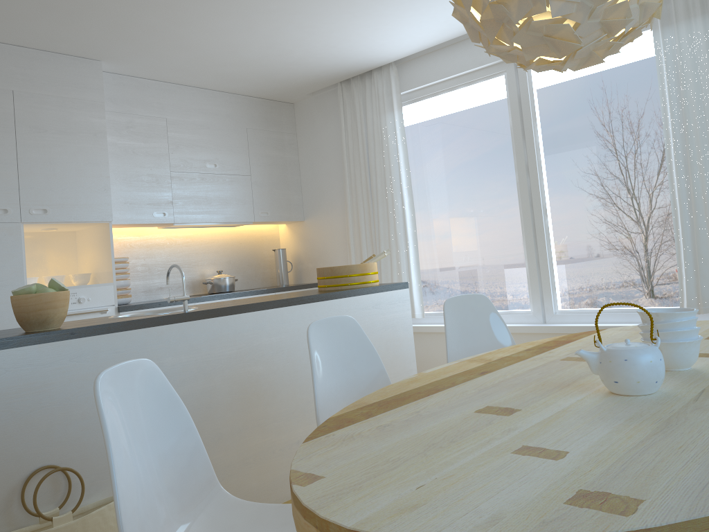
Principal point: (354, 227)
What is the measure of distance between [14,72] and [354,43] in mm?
2287

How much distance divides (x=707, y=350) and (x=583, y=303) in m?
2.36

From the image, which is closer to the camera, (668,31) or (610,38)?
(610,38)

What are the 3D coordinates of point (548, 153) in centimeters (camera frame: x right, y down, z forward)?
(136, -52, 432)

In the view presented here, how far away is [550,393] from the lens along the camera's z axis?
4.93 ft

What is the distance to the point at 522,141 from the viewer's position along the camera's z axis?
4.41m

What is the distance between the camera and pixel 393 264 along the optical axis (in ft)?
16.5

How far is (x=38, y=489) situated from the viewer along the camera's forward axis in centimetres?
202

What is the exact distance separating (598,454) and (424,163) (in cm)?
411

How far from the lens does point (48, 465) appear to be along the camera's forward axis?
2.16 meters

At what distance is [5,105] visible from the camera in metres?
3.88

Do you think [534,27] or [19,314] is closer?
[534,27]

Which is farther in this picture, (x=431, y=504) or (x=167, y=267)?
(x=167, y=267)

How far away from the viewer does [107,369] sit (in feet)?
4.78

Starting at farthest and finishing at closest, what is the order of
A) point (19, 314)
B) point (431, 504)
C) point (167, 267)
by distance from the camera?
point (167, 267), point (19, 314), point (431, 504)

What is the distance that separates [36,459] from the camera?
2.14 m

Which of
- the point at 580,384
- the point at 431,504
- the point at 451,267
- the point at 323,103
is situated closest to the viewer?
the point at 431,504

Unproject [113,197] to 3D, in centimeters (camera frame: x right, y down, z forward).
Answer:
(-179, -22, 454)

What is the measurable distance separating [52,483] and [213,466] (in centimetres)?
68

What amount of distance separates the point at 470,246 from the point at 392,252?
25.5 inches

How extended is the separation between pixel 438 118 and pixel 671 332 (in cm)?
354

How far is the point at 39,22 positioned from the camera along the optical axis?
3.66 metres

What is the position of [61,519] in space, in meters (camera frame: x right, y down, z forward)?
(-0.98, 0.98, 2.05)
